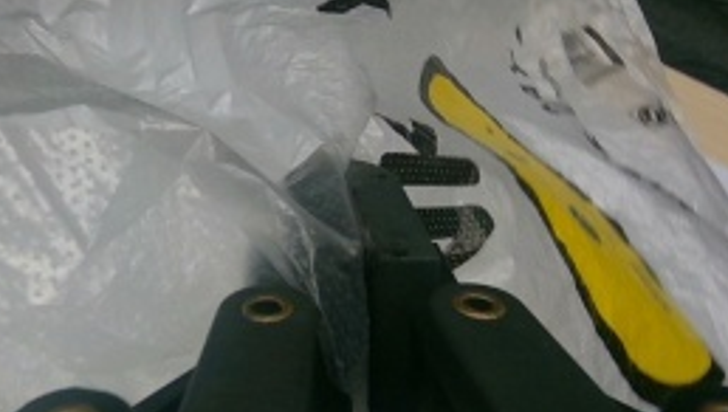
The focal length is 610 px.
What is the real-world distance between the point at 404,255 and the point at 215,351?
2.9cm

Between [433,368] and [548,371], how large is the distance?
0.013 meters

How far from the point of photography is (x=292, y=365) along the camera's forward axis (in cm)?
6.5

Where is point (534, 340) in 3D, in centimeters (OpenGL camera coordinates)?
(1.8, -1.4, -7.0)

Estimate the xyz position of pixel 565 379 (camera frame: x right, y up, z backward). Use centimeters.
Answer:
(1.9, -1.7, -6.4)

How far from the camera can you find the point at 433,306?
0.075m

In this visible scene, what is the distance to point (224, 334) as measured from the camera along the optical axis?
0.227ft

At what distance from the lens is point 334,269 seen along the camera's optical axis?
0.285 feet

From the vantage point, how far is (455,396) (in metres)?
0.067

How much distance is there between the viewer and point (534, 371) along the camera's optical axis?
0.213ft

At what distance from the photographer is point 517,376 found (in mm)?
64

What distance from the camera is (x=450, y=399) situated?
68 millimetres

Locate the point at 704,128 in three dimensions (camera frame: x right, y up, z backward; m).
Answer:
(0.213, 0.050, -0.417)

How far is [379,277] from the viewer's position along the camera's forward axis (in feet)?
0.265
